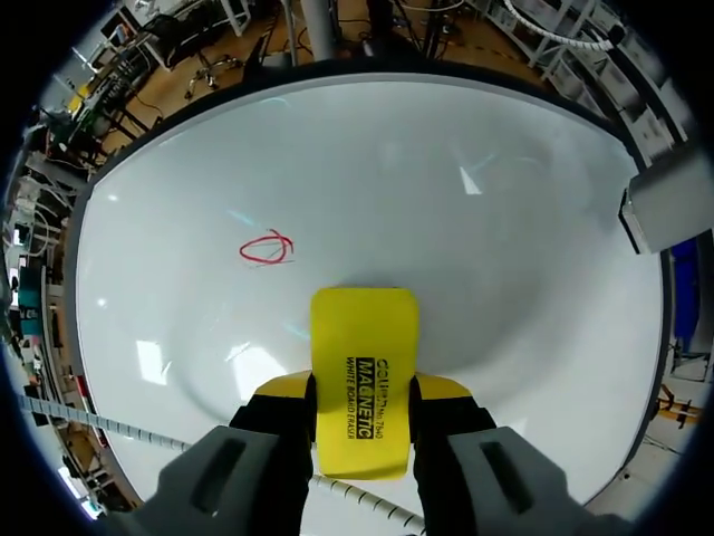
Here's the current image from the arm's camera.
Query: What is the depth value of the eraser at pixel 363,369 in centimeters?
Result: 9.4
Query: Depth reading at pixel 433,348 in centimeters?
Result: 12.6
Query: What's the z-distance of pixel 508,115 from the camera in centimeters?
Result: 14.2
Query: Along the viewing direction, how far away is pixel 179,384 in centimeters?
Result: 12.7
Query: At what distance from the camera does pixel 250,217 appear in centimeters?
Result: 13.8
